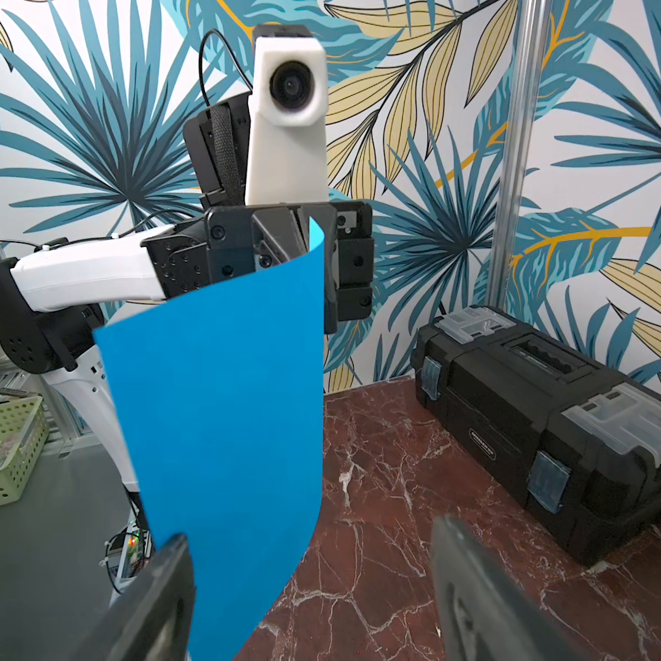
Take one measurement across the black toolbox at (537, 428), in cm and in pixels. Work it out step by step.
Real size ≈ 23.7 cm
Opposite edges: (491, 474), (602, 365)
Size in pixels = √((602 − 491)² + (474 − 365)²) = 156 px
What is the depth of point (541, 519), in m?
0.559
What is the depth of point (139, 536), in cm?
61.3
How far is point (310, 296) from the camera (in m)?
0.117
